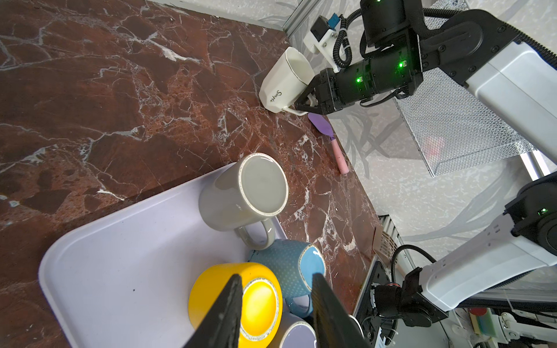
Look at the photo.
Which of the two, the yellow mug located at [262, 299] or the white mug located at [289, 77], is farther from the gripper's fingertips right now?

The white mug

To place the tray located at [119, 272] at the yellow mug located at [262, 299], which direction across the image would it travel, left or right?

Right

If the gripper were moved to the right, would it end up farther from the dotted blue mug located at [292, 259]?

No

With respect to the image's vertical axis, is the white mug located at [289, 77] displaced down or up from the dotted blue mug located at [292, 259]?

Up

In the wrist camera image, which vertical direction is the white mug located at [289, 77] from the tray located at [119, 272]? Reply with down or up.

Up

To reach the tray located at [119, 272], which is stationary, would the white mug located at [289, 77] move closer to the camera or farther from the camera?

Closer

